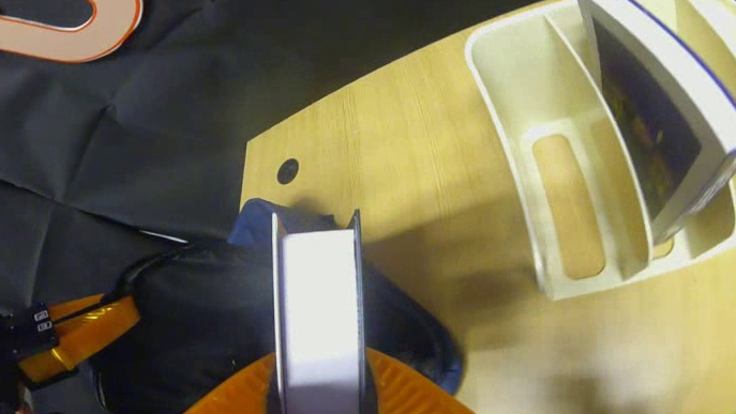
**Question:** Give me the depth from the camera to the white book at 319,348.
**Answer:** I'd say 5.0 in.

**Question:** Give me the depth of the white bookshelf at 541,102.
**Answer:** I'd say 13.5 in.

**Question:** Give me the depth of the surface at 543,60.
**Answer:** I'd say 11.1 in.

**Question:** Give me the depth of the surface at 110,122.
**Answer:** I'd say 20.7 in.

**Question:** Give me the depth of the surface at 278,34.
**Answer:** I'd say 17.1 in.

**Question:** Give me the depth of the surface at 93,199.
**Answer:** I'd say 23.9 in.

